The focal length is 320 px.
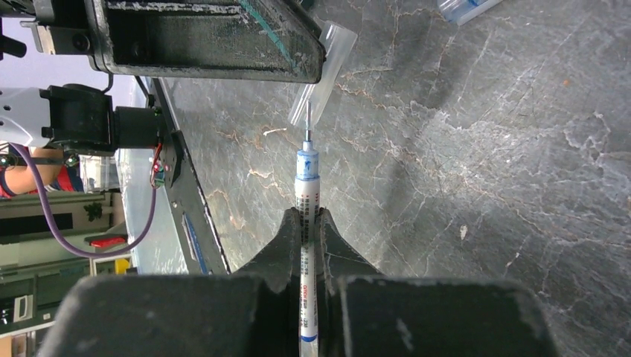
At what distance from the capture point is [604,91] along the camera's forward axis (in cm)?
9.3

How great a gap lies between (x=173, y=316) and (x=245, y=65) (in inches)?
4.08

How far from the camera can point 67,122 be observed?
0.39 m

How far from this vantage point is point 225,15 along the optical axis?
0.11 metres

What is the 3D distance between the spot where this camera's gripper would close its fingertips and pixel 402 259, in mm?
49

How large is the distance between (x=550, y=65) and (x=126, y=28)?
14.8 cm

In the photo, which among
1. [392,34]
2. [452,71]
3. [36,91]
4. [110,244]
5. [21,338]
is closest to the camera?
[452,71]

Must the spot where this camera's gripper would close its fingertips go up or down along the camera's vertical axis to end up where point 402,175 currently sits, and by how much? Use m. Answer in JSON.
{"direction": "up", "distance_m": 0.018}

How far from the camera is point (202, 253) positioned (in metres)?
0.39

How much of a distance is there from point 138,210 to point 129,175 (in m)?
0.14

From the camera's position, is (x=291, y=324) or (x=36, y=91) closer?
(x=291, y=324)

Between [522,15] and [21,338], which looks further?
[21,338]

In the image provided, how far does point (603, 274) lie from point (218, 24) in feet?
0.49

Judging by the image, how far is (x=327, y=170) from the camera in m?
0.20

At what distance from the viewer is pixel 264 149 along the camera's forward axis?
0.840 feet

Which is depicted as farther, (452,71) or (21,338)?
(21,338)

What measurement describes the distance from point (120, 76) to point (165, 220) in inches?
15.92

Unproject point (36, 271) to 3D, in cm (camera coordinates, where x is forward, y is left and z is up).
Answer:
(511.2, 445.5, -148.1)

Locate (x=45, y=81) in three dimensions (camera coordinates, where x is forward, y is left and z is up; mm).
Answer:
(651, 547, 201)

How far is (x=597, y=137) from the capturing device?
9.4 cm

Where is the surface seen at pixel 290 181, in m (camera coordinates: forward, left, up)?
(0.228, 0.016, -0.002)

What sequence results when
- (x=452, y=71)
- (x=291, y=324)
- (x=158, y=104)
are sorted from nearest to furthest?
(x=291, y=324), (x=452, y=71), (x=158, y=104)

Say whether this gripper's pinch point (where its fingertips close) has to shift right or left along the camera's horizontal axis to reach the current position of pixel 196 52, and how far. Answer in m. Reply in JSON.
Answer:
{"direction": "left", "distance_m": 0.043}

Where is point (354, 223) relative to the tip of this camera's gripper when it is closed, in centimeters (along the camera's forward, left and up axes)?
(2.9, -2.4, -0.8)

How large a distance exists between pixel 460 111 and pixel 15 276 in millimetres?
6947

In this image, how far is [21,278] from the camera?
5030 mm

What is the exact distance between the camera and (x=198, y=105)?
1.243 ft
